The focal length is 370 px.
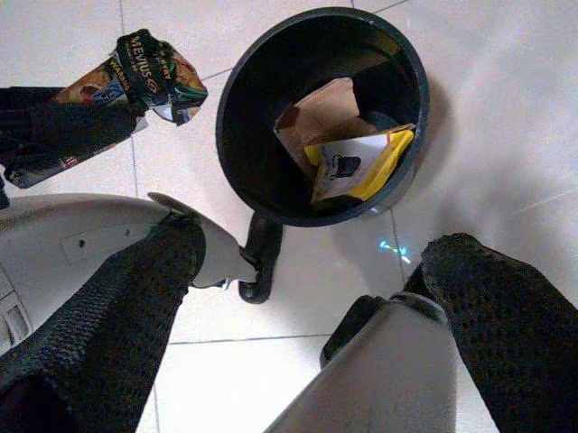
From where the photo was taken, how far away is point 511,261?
0.257ft

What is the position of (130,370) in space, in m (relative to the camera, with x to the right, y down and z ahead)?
(-0.029, 0.030, 0.067)

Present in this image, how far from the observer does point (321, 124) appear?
573 mm

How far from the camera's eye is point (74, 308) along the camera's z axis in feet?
0.210

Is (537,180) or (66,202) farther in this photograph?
(537,180)

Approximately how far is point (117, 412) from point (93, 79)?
0.213 metres

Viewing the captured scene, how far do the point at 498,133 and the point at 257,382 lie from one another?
0.591 metres

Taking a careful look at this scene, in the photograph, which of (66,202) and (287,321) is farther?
(287,321)

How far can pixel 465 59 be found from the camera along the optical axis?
21.99 inches

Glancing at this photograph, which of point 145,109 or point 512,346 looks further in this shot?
point 145,109

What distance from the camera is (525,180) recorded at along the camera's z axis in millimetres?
524

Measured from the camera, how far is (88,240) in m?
0.260

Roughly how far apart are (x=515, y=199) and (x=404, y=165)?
9.97 inches

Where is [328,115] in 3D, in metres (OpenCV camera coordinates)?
(0.066, -0.152, 0.562)

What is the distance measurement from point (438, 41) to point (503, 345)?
619mm

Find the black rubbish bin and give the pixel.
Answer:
(410,135)

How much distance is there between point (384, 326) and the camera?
8.06 inches

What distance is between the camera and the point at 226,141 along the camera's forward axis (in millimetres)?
470
